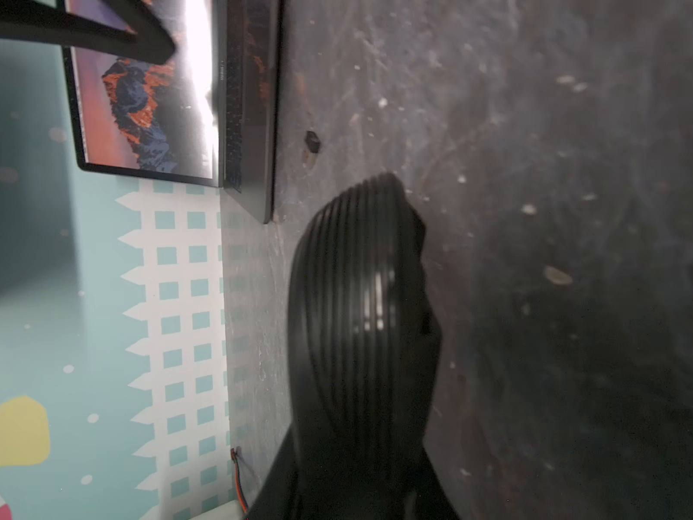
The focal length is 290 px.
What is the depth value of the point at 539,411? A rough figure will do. ~86 millimeters
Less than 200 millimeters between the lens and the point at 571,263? Yep
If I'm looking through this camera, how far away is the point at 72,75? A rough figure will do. ~386 millimeters
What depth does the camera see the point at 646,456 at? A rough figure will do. ~67 millimeters
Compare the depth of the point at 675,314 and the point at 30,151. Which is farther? The point at 30,151
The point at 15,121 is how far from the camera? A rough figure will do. ~422 millimeters
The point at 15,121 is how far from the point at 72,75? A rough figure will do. ~127 millimeters
